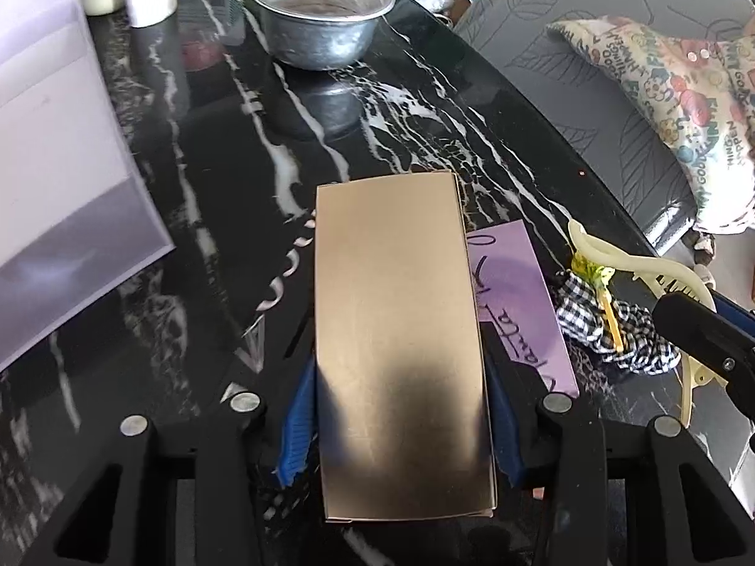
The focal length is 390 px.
How far back from the lens is the gold cardboard box seen at x=403, y=414? Report lengths in cm. No need to be exact. 9 cm.
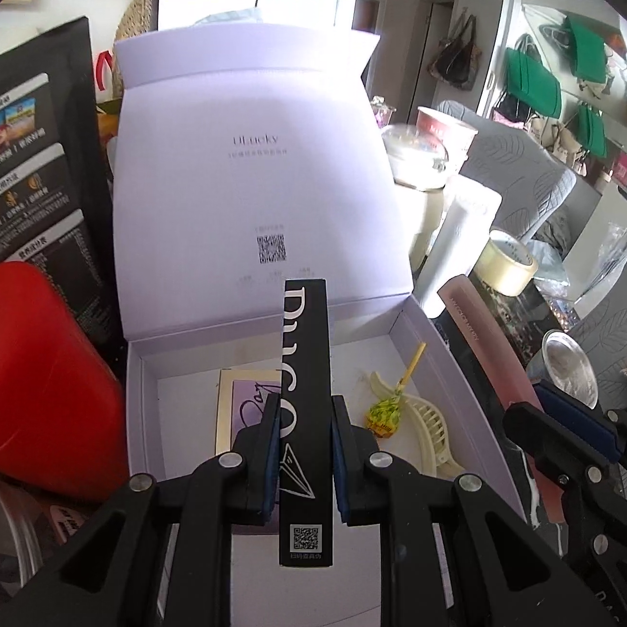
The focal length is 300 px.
How far back from the lens is the long black box? Report lengths in cm. No need to be exact. 10 cm.
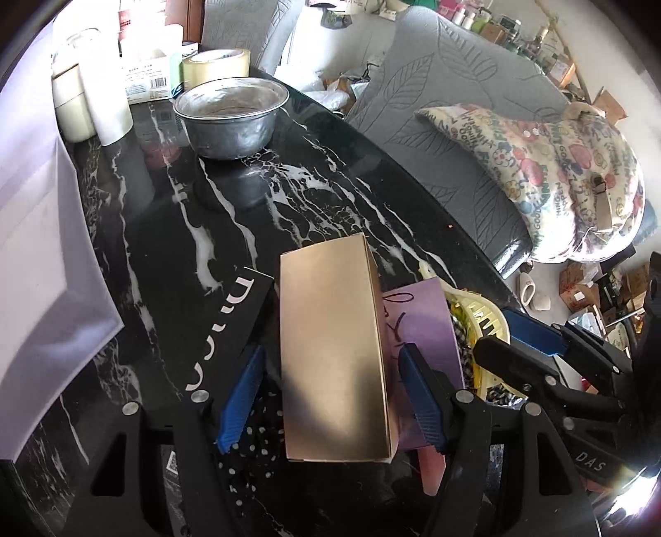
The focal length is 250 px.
How far back from the lens is the gold cardboard box seen at x=338, y=375? Report lengths in cm. No need to be exact. 9 cm.
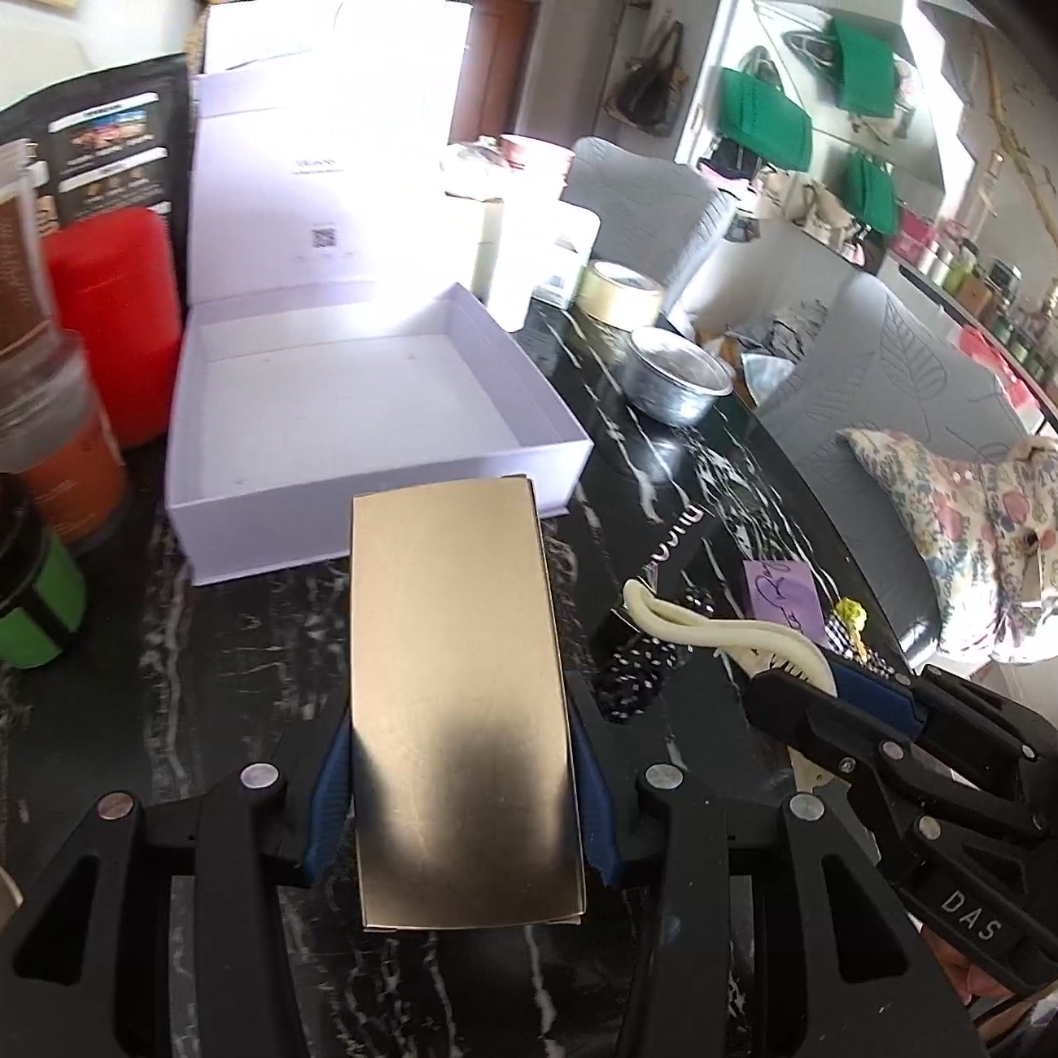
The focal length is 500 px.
How far back from the lens is the purple box seen at x=781, y=589? Report lengths in cm. No need to be exact. 27 cm.
